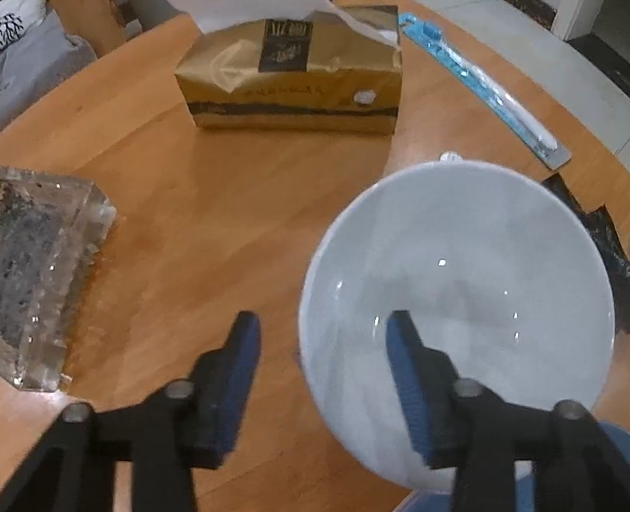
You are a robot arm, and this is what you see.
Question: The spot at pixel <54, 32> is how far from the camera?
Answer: It's about 60.5 cm away.

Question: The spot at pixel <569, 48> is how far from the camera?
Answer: It's about 96.8 cm away.

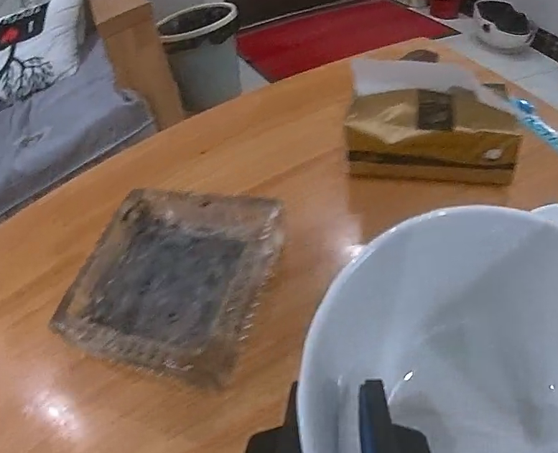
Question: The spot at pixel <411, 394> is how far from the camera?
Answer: It's about 13.8 cm away.

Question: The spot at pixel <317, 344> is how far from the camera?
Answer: It's about 9.8 cm away.

